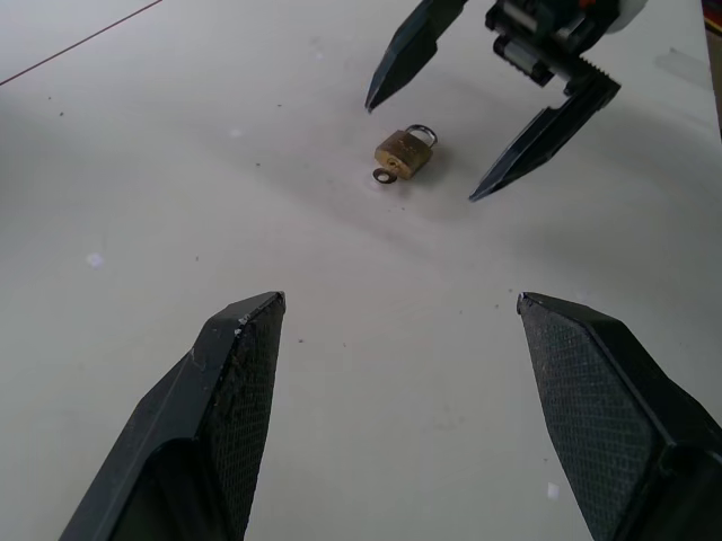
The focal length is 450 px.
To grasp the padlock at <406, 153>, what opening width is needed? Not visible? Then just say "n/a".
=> 2.4 centimetres
